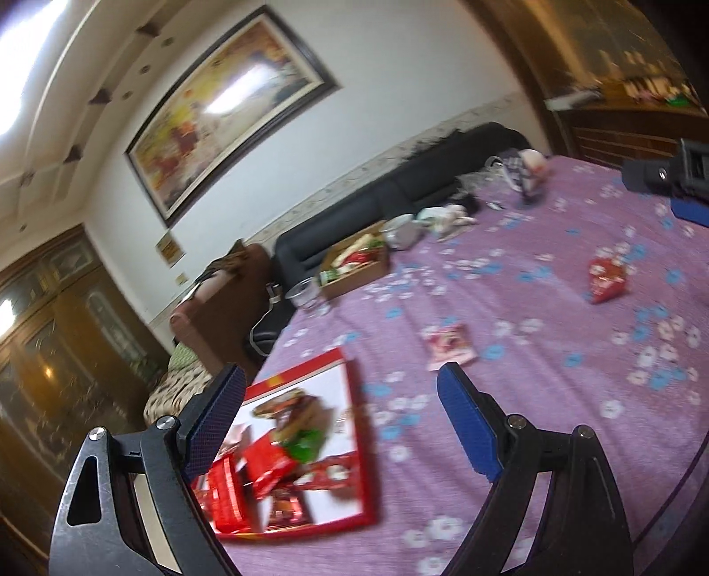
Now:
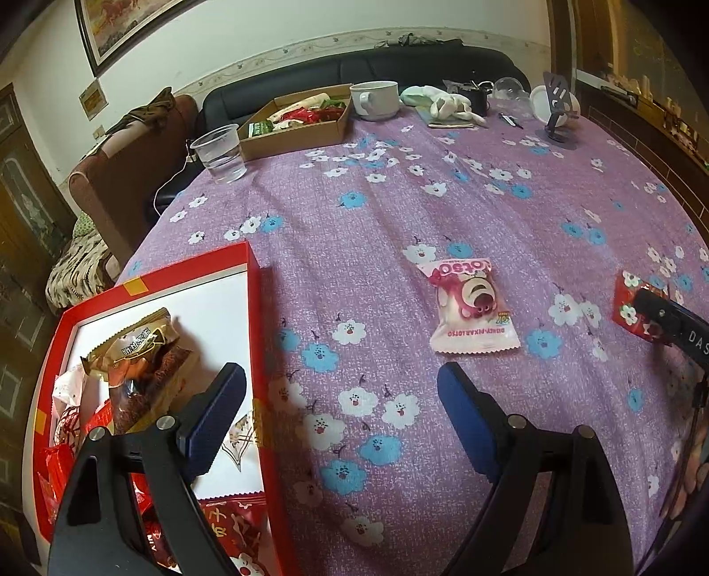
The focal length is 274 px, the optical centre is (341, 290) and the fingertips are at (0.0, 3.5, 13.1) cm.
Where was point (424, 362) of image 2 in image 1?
[430, 378]
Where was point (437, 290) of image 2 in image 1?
[432, 345]
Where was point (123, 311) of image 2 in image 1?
[268, 395]
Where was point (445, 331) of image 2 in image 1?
[435, 361]
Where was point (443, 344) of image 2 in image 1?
[436, 366]
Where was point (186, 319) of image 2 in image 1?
[308, 390]
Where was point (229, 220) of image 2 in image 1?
[326, 340]
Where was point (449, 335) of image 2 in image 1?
[438, 362]
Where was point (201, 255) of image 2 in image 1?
[312, 359]
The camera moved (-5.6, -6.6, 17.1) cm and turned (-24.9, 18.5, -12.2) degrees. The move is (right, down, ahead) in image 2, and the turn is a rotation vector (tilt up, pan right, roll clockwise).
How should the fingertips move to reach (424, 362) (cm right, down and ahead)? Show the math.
In image 1: (430, 378)
Lens distortion: too large to triangulate
Depth by eye ≈ 14.6 cm
Right of the camera ≈ 4.7 cm
Down from the camera ≈ 4.0 cm
From the fingertips = (right, down, depth) - fingertips = (4.7, 4.0, 14.6) - (0.0, 3.5, 13.1) = (4.7, 0.5, 1.5) cm
If I closed now, would that point be between the fingertips? maybe
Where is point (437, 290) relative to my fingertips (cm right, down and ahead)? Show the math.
In image 1: (432, 345)
Lens distortion: small
Without the rotation = (432, 345) rotated by (24.9, -18.5, 12.2) degrees = (339, 232)
Disparity in x = 339 - 437 = -98 px
Pixels from centre = 339 - 341 = -2 px
Depth = (focal length × move right - pixels from centre × move ahead) / disparity = (274 × (-5.6) - (-2) × 17.1) / (-98) = (-1534.4 - (-34.2)) / (-98) = -1500.2 / (-98) = 15.3 cm
Right of the camera ≈ 5.7 cm
Down from the camera ≈ 0.0 cm
From the fingertips = (right, down, depth) - fingertips = (5.7, 0.0, 15.3) - (0.0, 3.5, 13.1) = (5.7, -3.5, 2.2) cm
If I closed now, would that point be between the fingertips? no
